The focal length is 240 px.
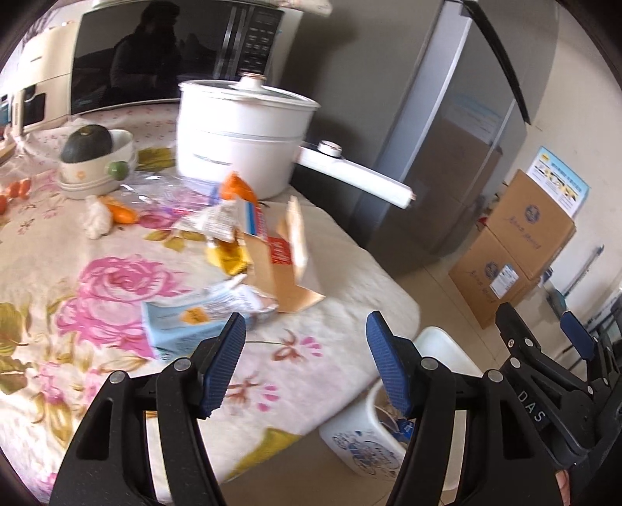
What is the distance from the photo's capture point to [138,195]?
0.308 metres

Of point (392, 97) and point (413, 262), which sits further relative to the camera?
point (413, 262)

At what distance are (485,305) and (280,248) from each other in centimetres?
96.5

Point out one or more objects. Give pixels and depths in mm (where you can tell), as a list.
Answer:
- pot (241, 136): 287 mm
- floral-clothed desk (97, 280)

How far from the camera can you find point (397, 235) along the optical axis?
556 mm

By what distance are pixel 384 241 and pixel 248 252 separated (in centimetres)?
39.6

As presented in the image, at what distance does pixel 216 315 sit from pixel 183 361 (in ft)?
0.424

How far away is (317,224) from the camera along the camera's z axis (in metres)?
0.392

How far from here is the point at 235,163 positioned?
1.029 feet

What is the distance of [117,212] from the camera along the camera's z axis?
0.836 feet

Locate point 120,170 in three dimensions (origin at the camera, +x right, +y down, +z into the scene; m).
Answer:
(-0.270, -0.127, 0.254)

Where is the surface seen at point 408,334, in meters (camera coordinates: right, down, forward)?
(0.131, 0.099, 0.276)

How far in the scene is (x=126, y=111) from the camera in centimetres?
33.8

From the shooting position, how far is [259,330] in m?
0.228

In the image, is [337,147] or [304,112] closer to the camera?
[304,112]

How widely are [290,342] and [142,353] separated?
0.482 feet

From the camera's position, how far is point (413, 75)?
317 mm

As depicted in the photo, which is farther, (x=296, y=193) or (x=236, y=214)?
(x=296, y=193)
